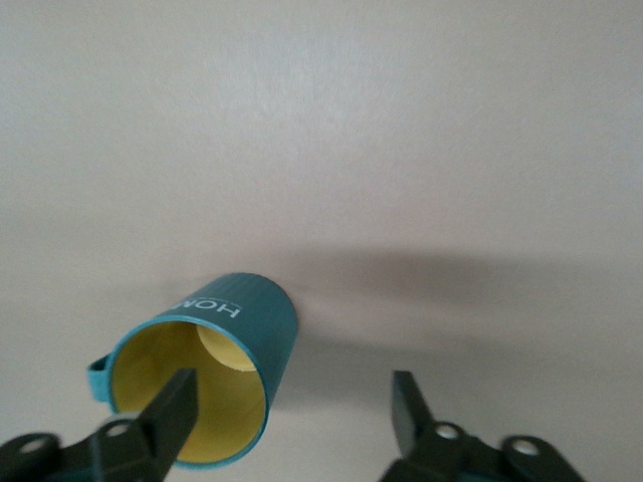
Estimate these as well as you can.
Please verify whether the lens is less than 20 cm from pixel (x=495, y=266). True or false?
false
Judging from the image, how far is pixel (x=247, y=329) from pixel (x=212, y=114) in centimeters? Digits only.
14.7
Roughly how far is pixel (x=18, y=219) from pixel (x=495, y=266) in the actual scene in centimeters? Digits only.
34.0
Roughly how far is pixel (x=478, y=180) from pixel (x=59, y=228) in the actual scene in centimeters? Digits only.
29.4
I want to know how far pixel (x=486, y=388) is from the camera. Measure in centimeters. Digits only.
26.7
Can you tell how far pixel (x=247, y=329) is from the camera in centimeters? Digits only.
19.3
